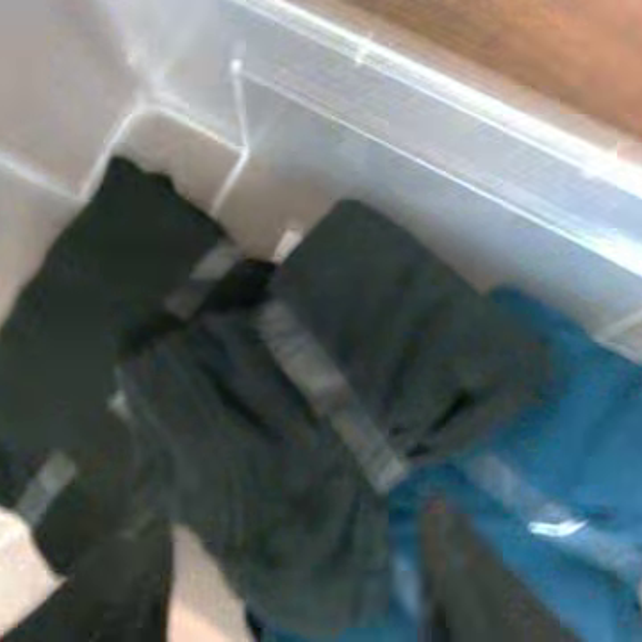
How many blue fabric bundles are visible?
There appears to be one blue fabric bundle.
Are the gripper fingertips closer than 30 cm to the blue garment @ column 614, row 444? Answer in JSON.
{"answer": true}
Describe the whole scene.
A clear plastic bin holds several soft, bundled fabric items, most of them dark and one blue, with pale bands across them. The dark tips of a gripper show at the bottom edge, and a brown surface is visible outside the bin at the top right. The picture is rather blurry.
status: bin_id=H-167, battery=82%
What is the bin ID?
H-167
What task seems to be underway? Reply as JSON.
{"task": "handling bundled fabric items in a plastic bin"}
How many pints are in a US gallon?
8 pints
